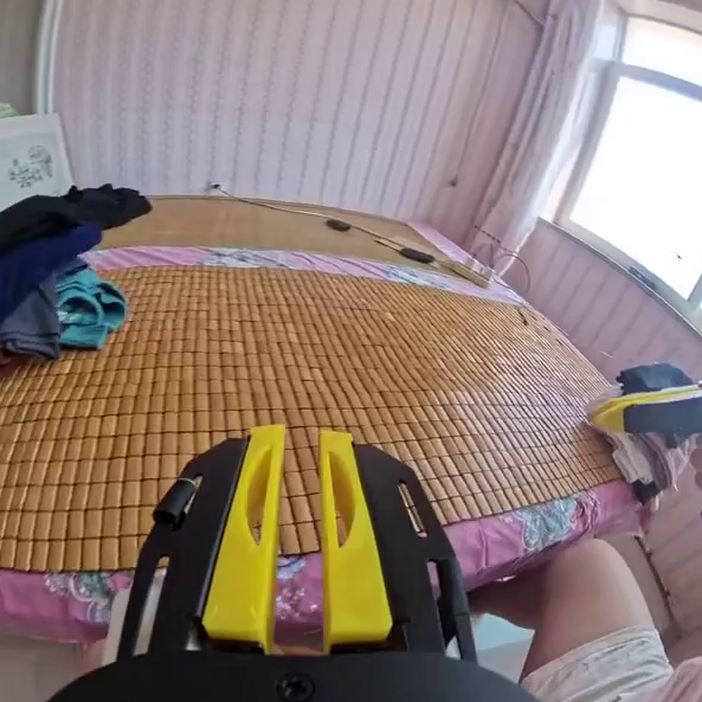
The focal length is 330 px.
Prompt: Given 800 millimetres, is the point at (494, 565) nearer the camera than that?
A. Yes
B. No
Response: A

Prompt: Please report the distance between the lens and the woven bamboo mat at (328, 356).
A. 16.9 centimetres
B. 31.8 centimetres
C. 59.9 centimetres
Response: C

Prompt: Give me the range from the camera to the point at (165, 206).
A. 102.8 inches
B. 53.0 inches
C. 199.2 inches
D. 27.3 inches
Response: B

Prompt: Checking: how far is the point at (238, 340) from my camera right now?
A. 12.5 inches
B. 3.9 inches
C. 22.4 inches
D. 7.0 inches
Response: C

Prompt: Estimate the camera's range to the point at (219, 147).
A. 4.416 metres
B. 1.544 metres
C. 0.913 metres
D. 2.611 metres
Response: B

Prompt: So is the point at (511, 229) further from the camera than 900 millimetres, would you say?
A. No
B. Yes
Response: B

